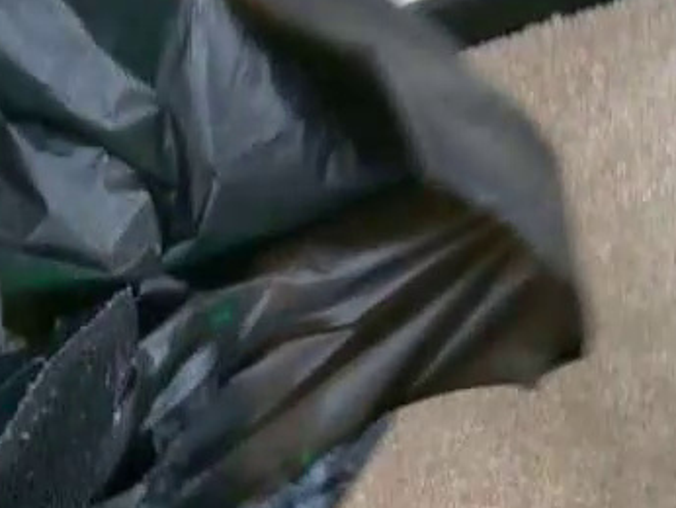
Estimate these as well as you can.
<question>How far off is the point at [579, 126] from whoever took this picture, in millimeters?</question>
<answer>498 mm</answer>
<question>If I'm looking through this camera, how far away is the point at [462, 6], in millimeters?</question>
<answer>528 mm</answer>
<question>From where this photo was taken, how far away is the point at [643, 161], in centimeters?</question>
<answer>47 cm</answer>
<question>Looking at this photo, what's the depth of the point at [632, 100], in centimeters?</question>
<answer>49 cm</answer>
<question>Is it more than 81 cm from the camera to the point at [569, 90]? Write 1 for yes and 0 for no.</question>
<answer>0</answer>
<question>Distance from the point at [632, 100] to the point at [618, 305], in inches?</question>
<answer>5 in</answer>
